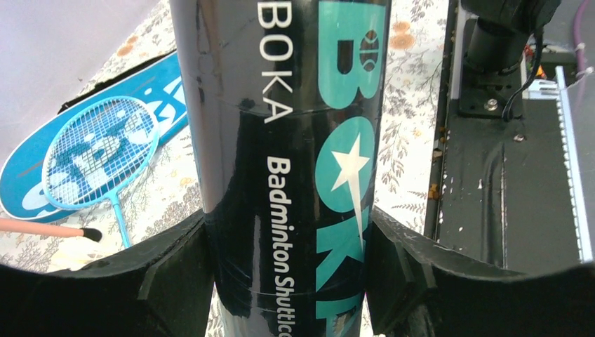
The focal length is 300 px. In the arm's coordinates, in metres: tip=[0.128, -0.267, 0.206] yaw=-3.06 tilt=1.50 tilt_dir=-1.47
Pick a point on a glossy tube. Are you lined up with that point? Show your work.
Glossy tube: pixel (281, 59)
Where the gripper would land, going straight down: (294, 209)
Gap right in the picture: about 0.020 m (measured parallel to the ground, though from here the point appears left of the landing spot)
Gap up in the picture: about -0.013 m (measured parallel to the ground, though from here the point appears above the landing spot)
Picture right, in the arm's axes = (cos(yaw), sin(yaw)) = (cos(-3.06), sin(-3.06)) = (-0.997, -0.082)
Picture up, in the arm's axes = (-sin(yaw), cos(yaw)) = (0.082, -0.997)
Move = gap right * picture right + gap up * picture up = 0.020 * (-0.997, -0.082) + (-0.013) * (0.082, -0.997) = (-0.021, 0.011) m
New position = tip + move = (0.128, -0.267) + (-0.021, 0.011) = (0.107, -0.256) m
Length of the move = sqrt((-0.021)^2 + 0.011^2) = 0.024 m
Lined up (within 0.02 m)? 0.024 >= 0.02, so no
